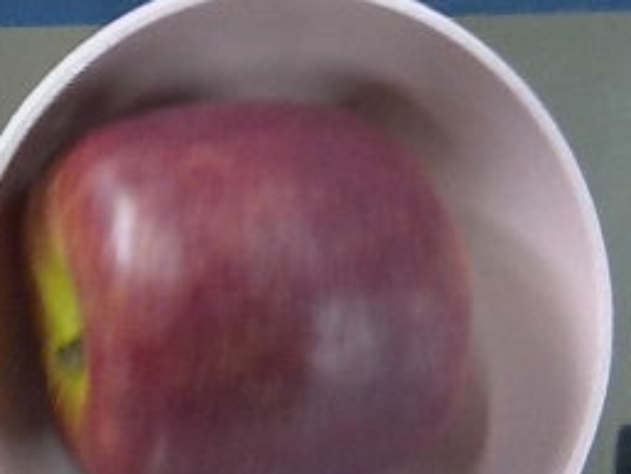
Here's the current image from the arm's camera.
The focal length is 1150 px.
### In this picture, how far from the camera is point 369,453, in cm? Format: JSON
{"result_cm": 19.6}

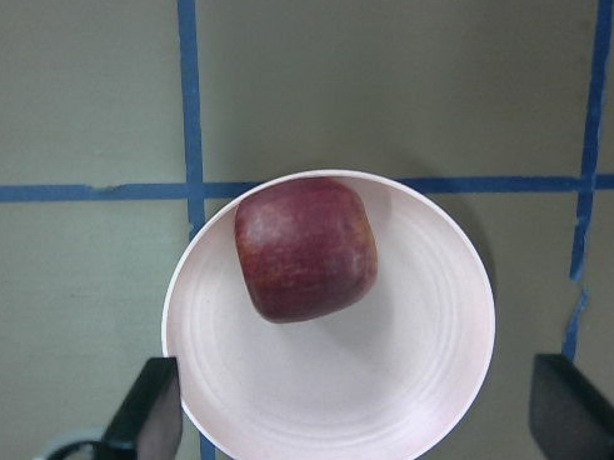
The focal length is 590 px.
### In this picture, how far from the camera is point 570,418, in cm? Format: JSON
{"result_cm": 12.2}

